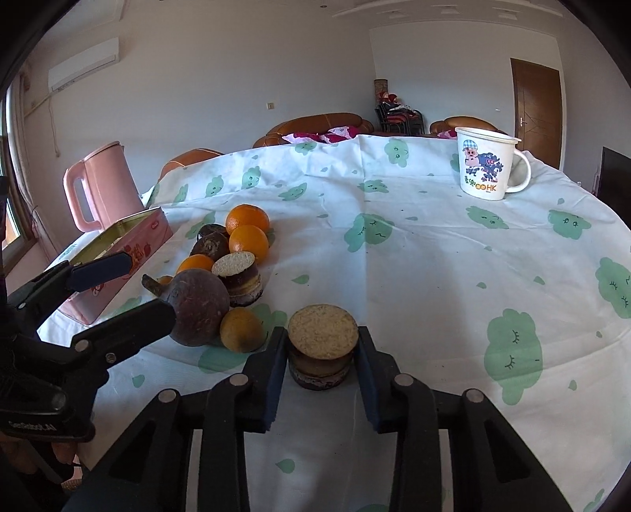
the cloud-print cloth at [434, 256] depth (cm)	18.6
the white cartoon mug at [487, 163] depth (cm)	24.3
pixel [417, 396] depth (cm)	6.7
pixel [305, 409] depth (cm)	10.5
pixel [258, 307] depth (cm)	17.1
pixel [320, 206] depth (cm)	30.2
